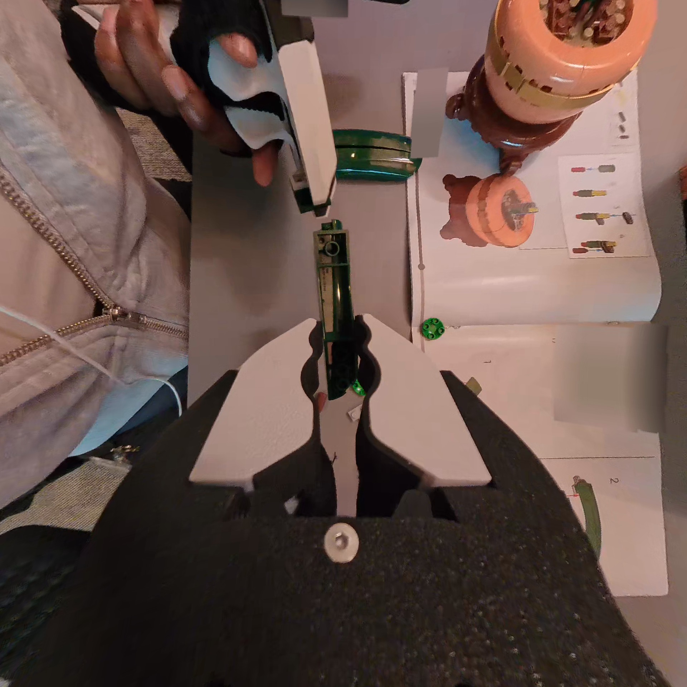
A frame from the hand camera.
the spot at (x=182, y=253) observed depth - 25 cm.
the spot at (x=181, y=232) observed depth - 25 cm.
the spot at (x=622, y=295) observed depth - 21 cm.
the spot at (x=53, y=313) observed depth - 15 cm.
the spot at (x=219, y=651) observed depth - 4 cm.
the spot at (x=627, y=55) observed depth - 15 cm.
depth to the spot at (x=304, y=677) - 4 cm.
